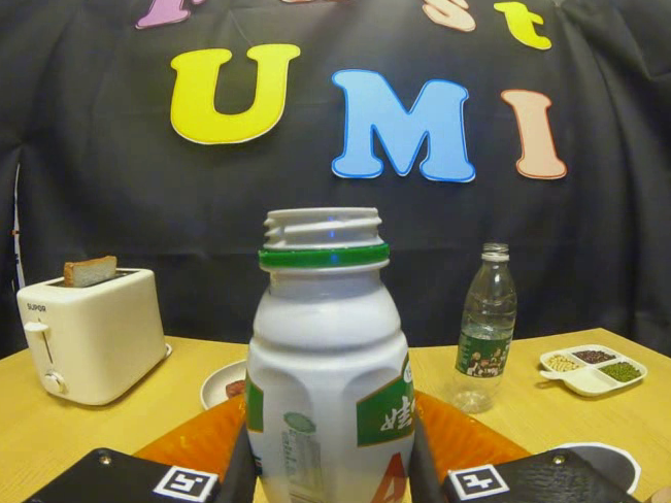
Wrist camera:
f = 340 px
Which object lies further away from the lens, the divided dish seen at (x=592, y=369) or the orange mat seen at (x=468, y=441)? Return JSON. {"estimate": "divided dish"}
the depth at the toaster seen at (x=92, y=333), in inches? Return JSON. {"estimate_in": 11.2}
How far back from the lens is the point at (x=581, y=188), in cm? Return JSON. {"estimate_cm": 71.2}
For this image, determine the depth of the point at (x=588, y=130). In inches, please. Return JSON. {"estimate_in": 26.6}
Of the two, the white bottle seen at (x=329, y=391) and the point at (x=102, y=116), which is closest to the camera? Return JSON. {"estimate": "white bottle seen at (x=329, y=391)"}
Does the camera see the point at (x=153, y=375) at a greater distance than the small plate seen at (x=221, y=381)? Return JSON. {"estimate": true}
